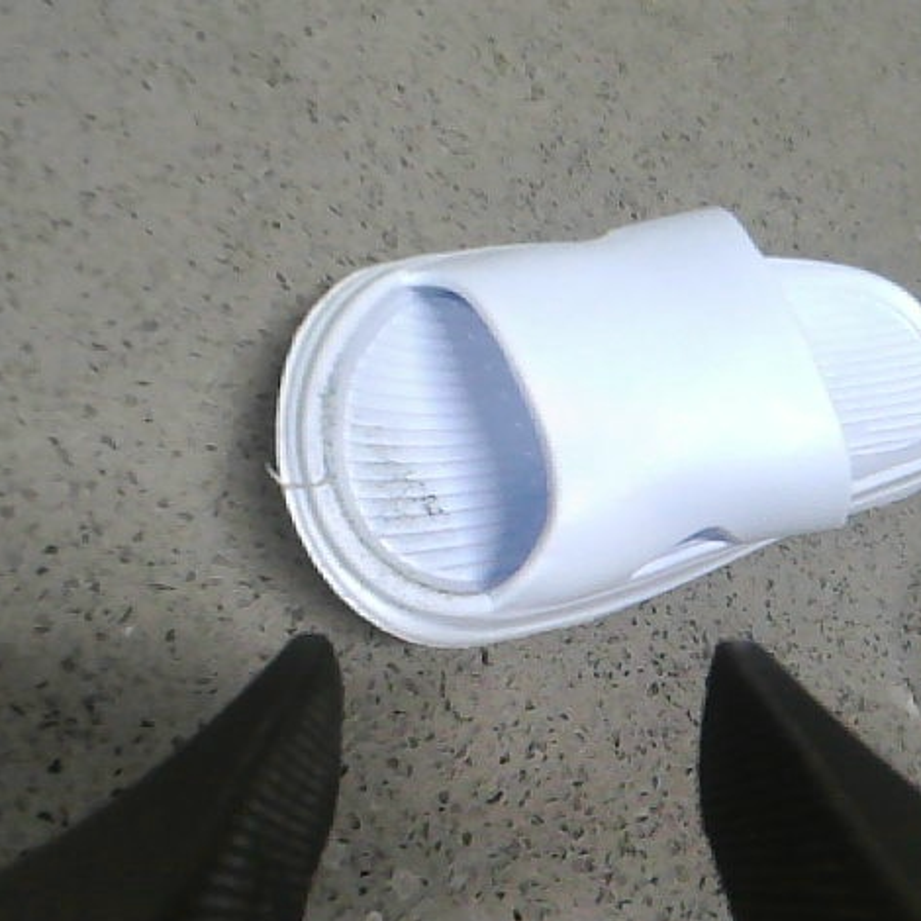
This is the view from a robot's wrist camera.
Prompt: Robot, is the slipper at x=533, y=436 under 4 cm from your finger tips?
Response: no

